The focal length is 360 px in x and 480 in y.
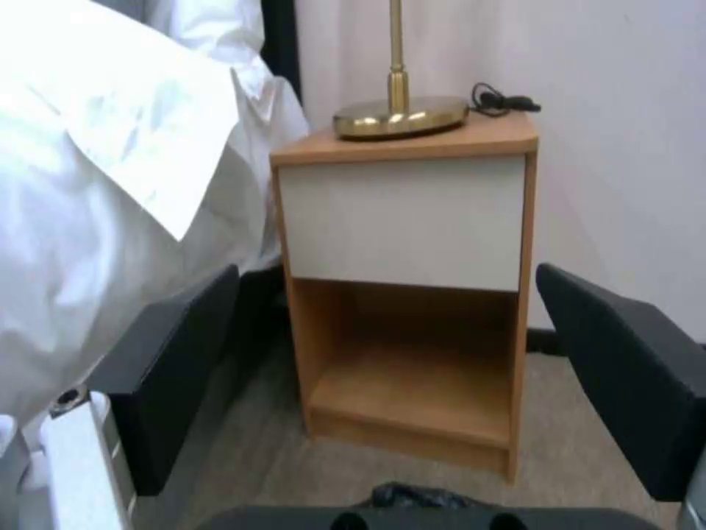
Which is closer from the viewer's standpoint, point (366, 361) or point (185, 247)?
point (185, 247)

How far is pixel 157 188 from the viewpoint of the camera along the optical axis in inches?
12.97

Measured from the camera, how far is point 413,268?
557 millimetres

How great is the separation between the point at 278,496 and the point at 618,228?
2.576 ft

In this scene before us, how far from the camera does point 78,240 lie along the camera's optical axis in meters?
0.316

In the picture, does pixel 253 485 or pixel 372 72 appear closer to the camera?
pixel 253 485

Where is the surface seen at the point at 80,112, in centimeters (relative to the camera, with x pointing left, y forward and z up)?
(25.4, 32.9, 10.7)

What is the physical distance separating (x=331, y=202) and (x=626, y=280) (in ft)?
2.161

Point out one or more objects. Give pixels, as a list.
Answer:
- crinkly bag (412,495)

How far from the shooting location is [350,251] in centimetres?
58.5

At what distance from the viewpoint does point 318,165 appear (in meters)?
0.556

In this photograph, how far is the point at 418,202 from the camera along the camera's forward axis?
0.522 m

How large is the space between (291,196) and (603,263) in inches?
26.45

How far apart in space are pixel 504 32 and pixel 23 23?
0.737 metres

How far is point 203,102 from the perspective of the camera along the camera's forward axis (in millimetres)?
328

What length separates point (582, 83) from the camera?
68.9 cm

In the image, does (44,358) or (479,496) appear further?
(479,496)

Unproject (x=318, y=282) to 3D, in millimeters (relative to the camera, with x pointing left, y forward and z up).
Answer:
(76, 747, -23)
